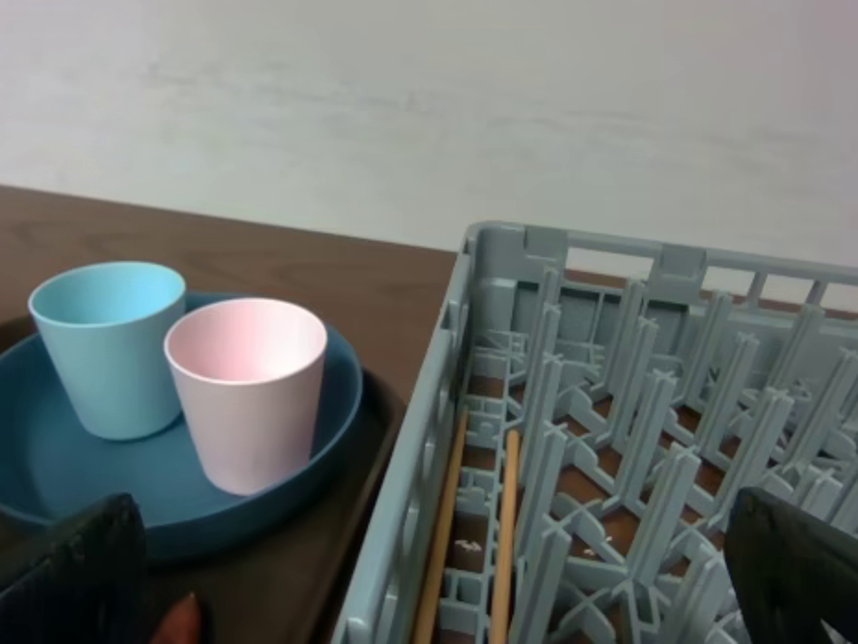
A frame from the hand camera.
left/right shift for the blue plate at pixel <39, 467>	0.201 m to the left
depth reading for the blue plate at pixel <39, 467>	0.312 m
